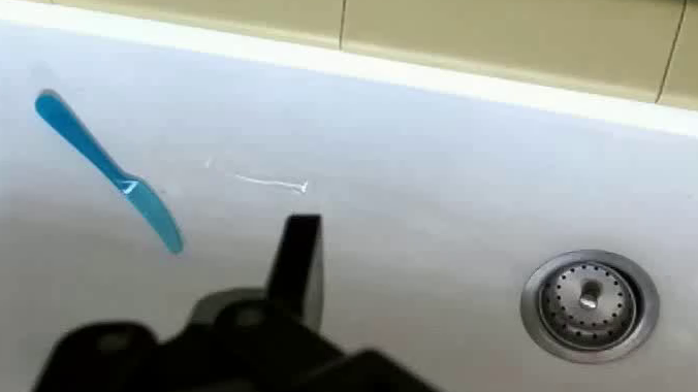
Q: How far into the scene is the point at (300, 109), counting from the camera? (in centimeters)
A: approximately 59.2 cm
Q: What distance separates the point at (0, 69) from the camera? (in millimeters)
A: approximately 624 mm
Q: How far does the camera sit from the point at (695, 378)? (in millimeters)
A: approximately 633 mm
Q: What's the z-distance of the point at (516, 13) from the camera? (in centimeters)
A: approximately 34.3 cm
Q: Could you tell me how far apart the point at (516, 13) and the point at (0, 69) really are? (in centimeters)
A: approximately 45.7 cm
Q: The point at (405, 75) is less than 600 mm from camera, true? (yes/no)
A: yes
